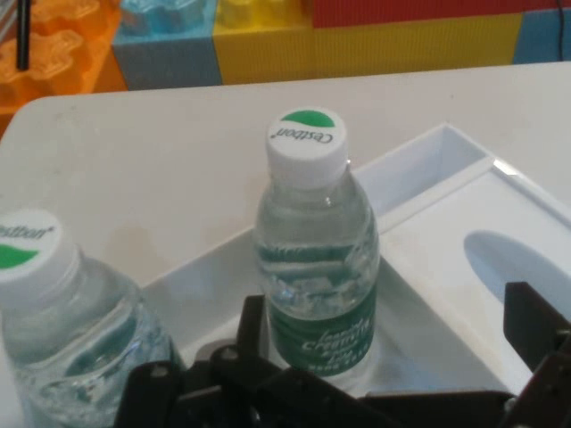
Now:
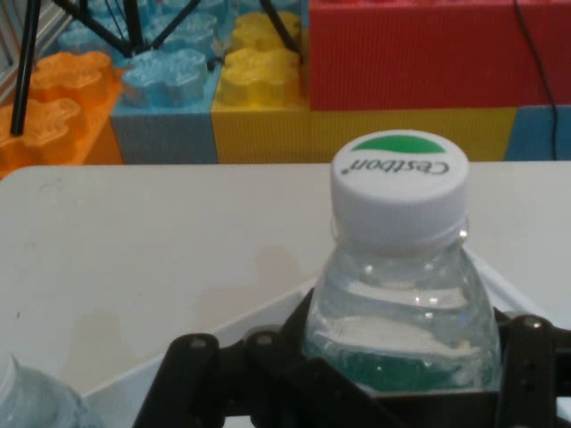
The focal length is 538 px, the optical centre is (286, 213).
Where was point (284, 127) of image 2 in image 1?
[287, 46]
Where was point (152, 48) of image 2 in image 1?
out of view
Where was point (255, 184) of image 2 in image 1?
[265, 102]
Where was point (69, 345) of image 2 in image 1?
[104, 260]
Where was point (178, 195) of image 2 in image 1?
[191, 118]
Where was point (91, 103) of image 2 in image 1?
[92, 34]
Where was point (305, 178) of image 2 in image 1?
[314, 93]
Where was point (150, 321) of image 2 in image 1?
[177, 235]
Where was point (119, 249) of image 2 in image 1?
[140, 171]
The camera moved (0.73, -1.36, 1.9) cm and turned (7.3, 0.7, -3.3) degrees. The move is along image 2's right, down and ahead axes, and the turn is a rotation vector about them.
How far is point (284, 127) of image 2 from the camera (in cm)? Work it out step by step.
Same point in image 1: (287, 46)
Lens distortion: small
With the camera's turn undone = (287, 46) rotated by (-7.3, -0.7, 3.3) degrees = (288, 119)
Parallax in y = 119 - 127 = -8 px, too small to triangulate
Estimated depth ≈ 81.2 cm
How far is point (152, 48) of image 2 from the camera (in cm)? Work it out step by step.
Same point in image 1: out of view, so can't triangulate
Estimated depth ≈ 88.5 cm
